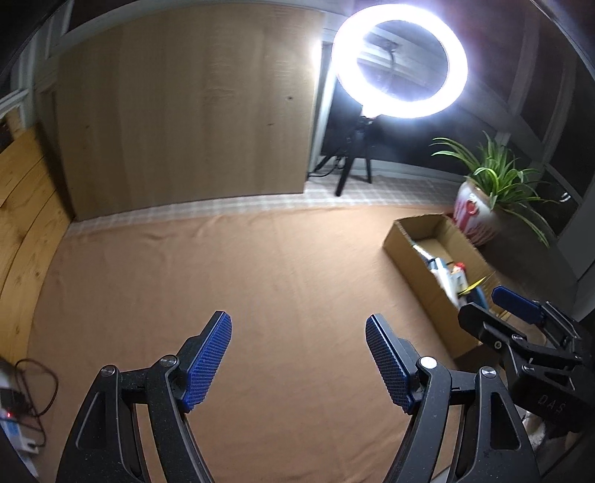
Q1. How far apart, point to point, are pixel column 155, row 297 and pixel column 153, row 356 in centimetres? Round it.
A1. 9

Q2. please estimate depth for pixel column 153, row 356
I need it in centimetres. Round it.
A2. 22

Q3. What is the depth value of pixel column 275, row 369 in centimetres? Round it.
A3. 24

Q4. How far apart are pixel column 471, row 382 and pixel column 275, row 369 in real space, point to point in centimetres? Round it.
A4. 23

Q5. What distance is pixel column 281, row 305 from the camera at in centimetres? Round it.
A5. 30

Q6. Would pixel column 422, row 335 be more than 20 cm from the camera in this shot?
A6. yes

Q7. How far are pixel column 422, row 335 and pixel column 224, row 295 from each other in centimetres? Round it.
A7. 30

Q8. Find the distance between pixel column 155, row 297 and the camera. I need it in centimetres. Round it.
A8. 27

